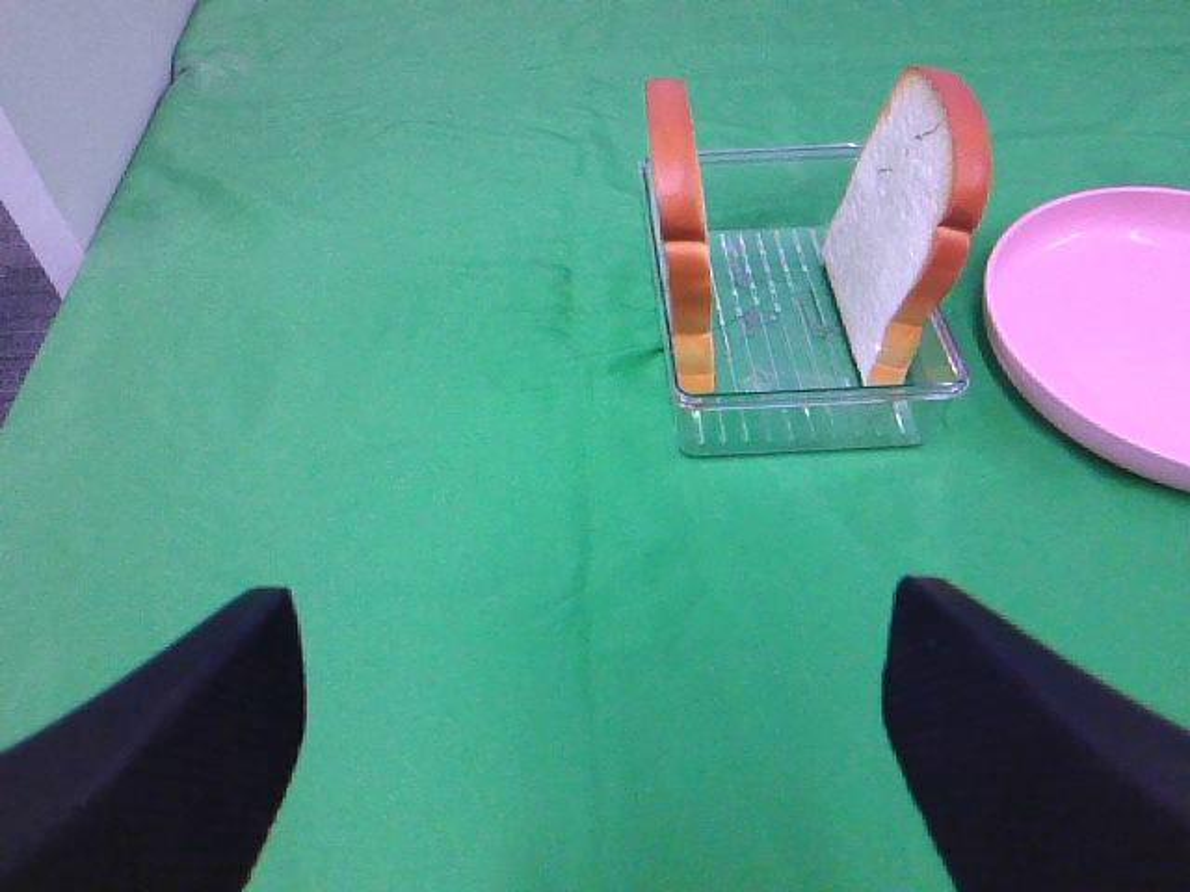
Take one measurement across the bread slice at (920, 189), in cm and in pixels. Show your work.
Physical size ≈ 13.8 cm
Endpoints: (851, 351), (965, 85)
Apparent size = sqrt((965 - 851)^2 + (351 - 85)^2) = 289 px
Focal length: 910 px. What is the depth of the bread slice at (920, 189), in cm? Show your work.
Depth = focal length * physical size / apparent size = 910 * 13.8 / 289 = 43.5 cm
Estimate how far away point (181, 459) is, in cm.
44.8
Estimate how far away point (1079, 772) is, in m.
0.08
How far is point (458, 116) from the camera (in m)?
0.64
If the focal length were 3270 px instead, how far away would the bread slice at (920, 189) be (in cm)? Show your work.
Depth = focal length * physical size / apparent size = 3270 * 13.8 / 289 = 156.1 cm
